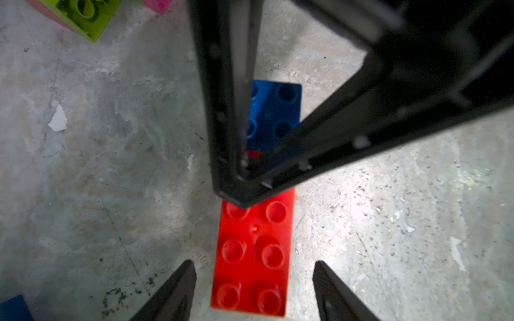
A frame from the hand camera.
Find: distance between gripper tips and the blue brick seen at [275, 111]. I need it in mm. Digits only.
Answer: 74
Find: distance between gripper tips and the lime brick seen at [83, 16]. I need it in mm. Digits only.
Answer: 211
Find: distance between gripper tips and the red eight-stud lego brick seen at [252, 277]. I need it in mm. Digits only.
Answer: 18
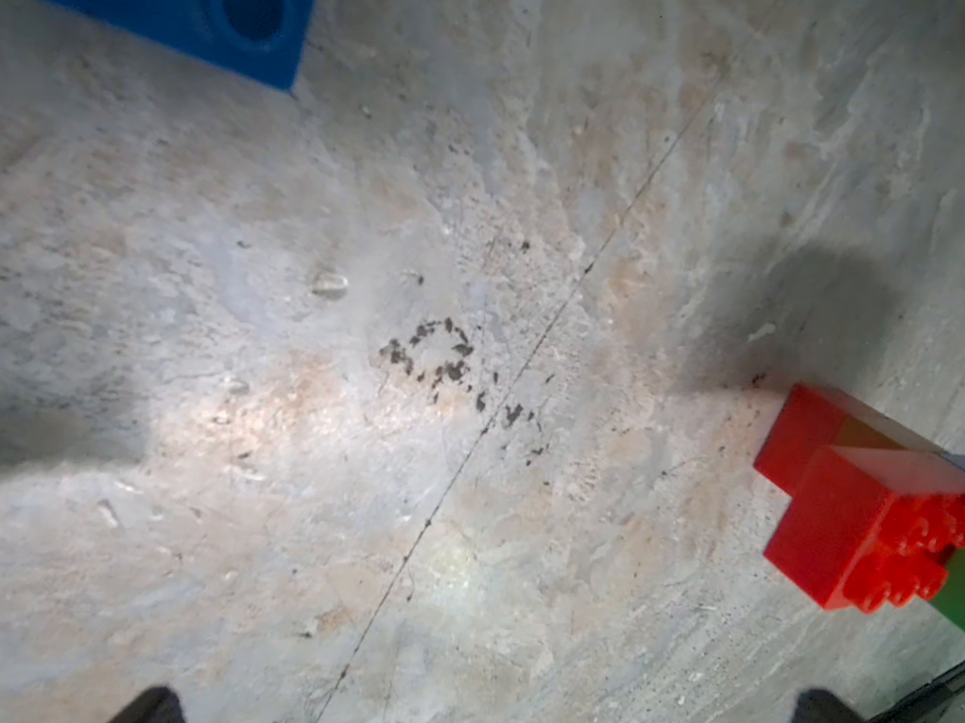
Find: distance between gripper tips and the red brick. I need it in mm. Digits only.
Answer: 109
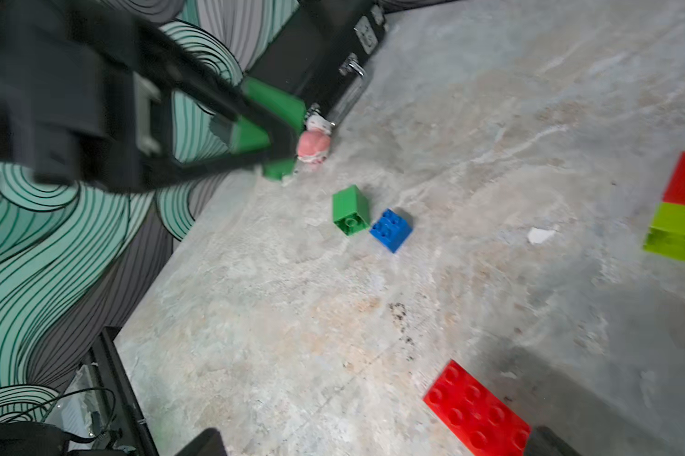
Find: distance between gripper tips and the red brick seen at [475, 418]. I need it in mm. Digits only.
Answer: 114
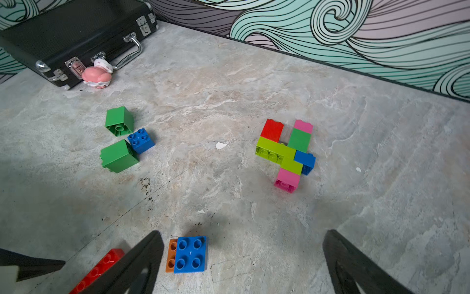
Find: distance between gripper tips and the small blue brick. I need it in mm. Digits only.
Answer: 275
